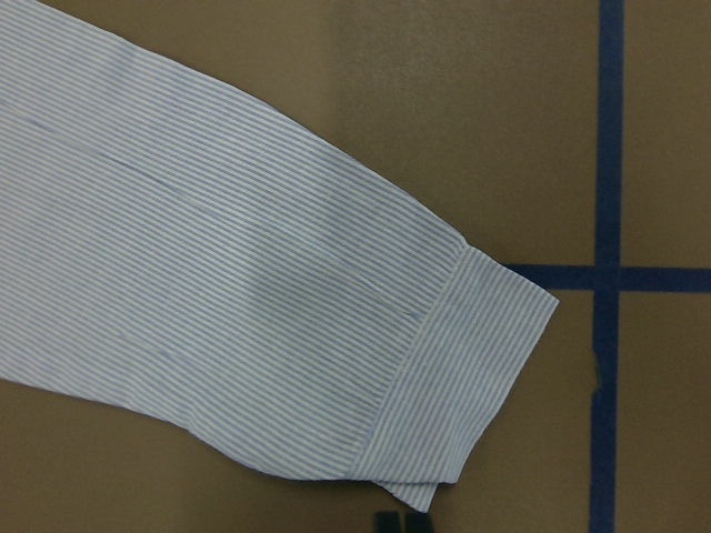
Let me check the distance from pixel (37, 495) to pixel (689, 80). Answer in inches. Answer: About 13.0 inches.
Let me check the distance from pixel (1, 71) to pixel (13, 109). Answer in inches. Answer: About 0.8 inches.
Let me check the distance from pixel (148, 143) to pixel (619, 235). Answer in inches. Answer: About 8.1 inches.
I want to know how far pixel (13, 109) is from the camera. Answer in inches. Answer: About 9.3 inches.
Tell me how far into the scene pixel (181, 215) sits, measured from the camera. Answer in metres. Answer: About 0.227 metres.
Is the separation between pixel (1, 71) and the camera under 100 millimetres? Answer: No.
